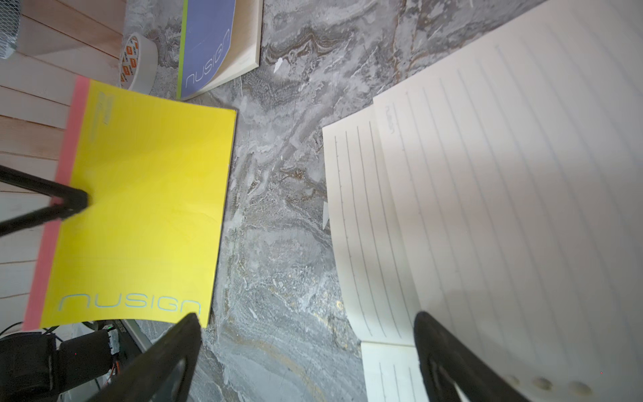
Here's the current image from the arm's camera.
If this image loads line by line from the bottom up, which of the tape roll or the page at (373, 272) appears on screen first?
the page
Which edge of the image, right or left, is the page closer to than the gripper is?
right
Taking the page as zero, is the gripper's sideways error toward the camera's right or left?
left
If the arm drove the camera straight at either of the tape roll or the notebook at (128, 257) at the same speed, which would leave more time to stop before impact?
the tape roll
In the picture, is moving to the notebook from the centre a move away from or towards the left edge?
towards
